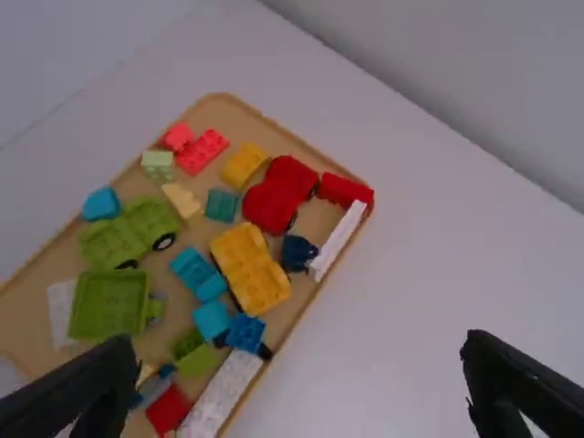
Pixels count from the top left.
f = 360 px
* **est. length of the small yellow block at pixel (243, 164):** 6.1 cm
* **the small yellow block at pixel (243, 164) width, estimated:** 3.6 cm
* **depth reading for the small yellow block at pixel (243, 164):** 42.7 cm
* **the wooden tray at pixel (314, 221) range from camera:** 43.2 cm
